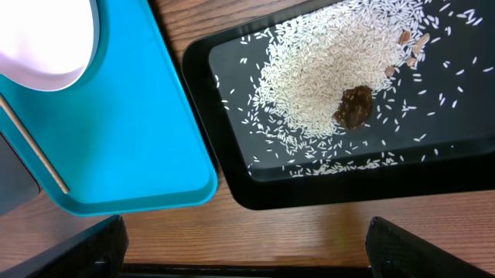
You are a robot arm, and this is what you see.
Query: Must the jaws be moved left so they line up with the black tray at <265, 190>?
Result: no
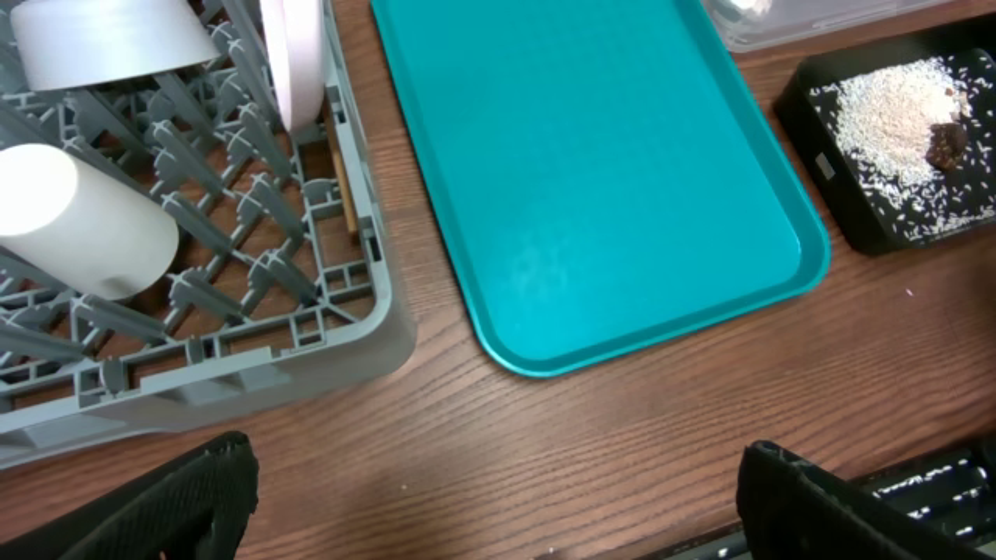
Query: Must the jaws be moved left so they line up with the black tray at <880, 226>?
Result: no
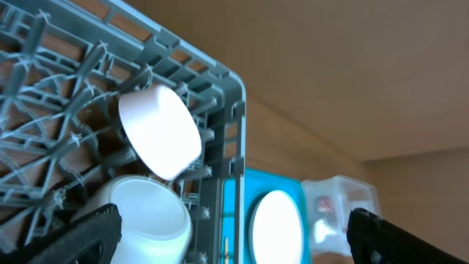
Query: Must the jaws be moved left so they line up with the cup at <160, 127>?
Result: yes
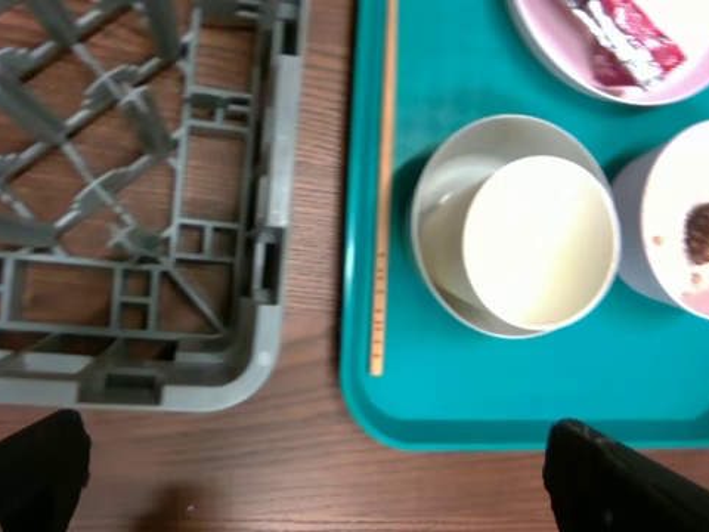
Query: Must the jaws be moved left so they line up with the red-and-silver wrapper?
Result: no
